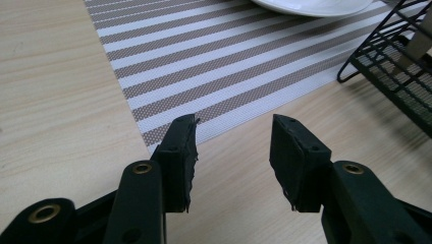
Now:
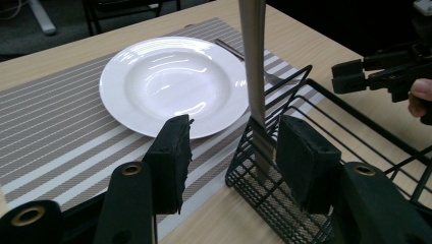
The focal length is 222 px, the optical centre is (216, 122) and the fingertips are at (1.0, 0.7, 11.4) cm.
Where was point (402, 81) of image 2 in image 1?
out of view
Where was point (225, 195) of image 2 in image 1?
[337, 90]
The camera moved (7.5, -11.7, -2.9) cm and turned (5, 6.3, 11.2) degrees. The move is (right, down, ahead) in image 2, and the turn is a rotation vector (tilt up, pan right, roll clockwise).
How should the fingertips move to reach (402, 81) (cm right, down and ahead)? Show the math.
Match in image 1: out of view, so can't triangulate
Depth ≈ 26.3 cm
Right of the camera ≈ 22.4 cm
Down from the camera ≈ -4.9 cm
Offset = (right, down, depth) − fingertips = (22.4, -4.9, 26.3) − (1.0, 0.7, 11.4) = (21.4, -5.6, 14.9) cm
Between the fingers? no
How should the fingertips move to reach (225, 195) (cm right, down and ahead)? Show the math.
Match in image 1: (337, 90)
Lens distortion: small
Corrected for the turn = (337, 90) rotated by (-5, -6.3, -11.2) degrees = (300, 91)
Shift in y = 91 − 195 = -104 px
Pixels from centre = 91 − 122 = -31 px
Depth = (focal length × move down − pixels from centre × move ahead) / shift = (222 × (-11.7) − (-31) × (-2.9)) / (-104) = (-2597.4 − 89.9) / (-104) = -2687.3 / (-104) = 25.8 cm
Right of the camera = (x − centre x) × depth / focal length = (225 − 216) × 25.8 / 222 = 1.0 cm
Down from the camera = (y − centre y) × depth / focal length = (195 − 122) × 25.8 / 222 = 8.5 cm
Offset = (right, down, depth) − fingertips = (1.0, 8.5, 25.8) − (1.0, 0.7, 11.4) = (0.0, 7.8, 14.4) cm
Between the fingers? no
